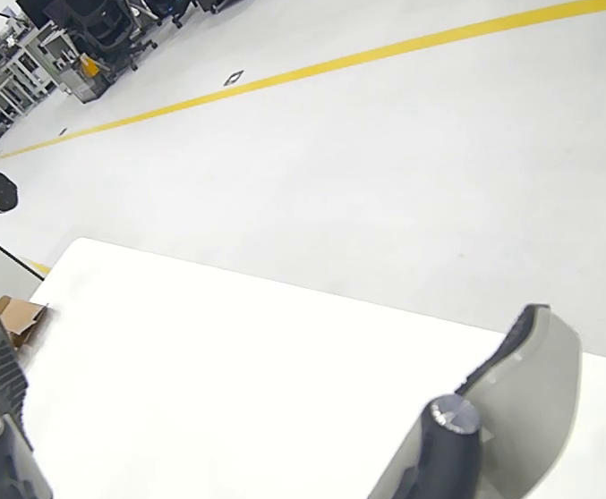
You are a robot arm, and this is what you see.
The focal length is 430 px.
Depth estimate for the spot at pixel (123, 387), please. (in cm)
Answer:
About 49.5 cm
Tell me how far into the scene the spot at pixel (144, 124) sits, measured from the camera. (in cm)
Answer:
About 301.7 cm
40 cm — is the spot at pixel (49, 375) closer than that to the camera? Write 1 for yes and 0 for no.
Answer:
0
